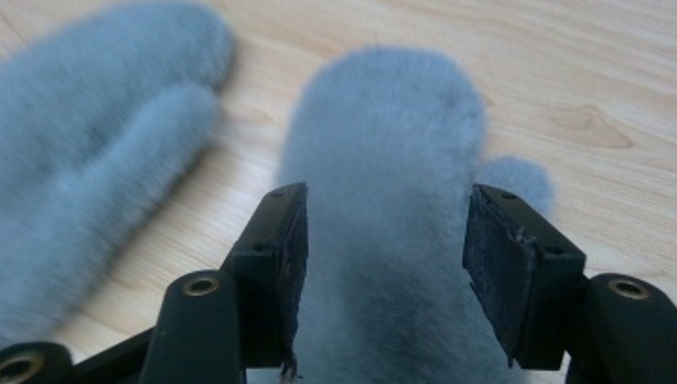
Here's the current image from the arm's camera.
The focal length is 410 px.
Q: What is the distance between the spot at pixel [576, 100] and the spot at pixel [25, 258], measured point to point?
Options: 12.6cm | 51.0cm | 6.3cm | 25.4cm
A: 25.4cm
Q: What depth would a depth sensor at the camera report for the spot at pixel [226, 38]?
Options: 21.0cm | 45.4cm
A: 21.0cm
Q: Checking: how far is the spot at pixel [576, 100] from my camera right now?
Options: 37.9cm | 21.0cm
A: 21.0cm
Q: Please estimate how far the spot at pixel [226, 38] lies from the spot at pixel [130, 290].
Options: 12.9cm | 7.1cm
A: 12.9cm
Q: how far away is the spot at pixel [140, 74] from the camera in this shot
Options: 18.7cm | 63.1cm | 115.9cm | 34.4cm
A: 18.7cm
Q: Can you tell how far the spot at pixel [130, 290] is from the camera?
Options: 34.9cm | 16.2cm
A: 16.2cm
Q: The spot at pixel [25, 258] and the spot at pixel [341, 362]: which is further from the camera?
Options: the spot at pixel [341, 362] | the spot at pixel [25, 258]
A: the spot at pixel [25, 258]
